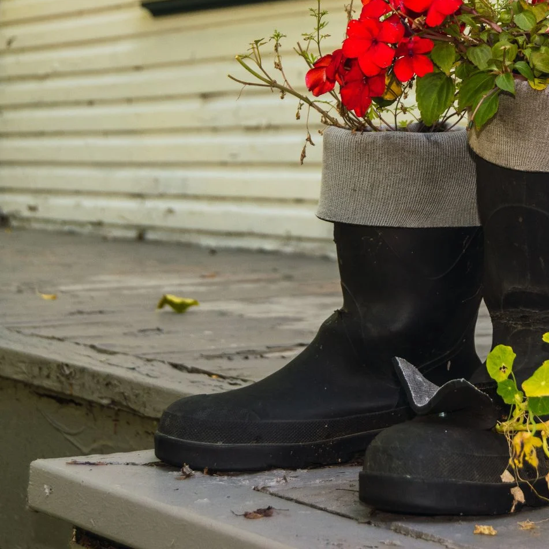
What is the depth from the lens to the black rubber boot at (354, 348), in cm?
200.9
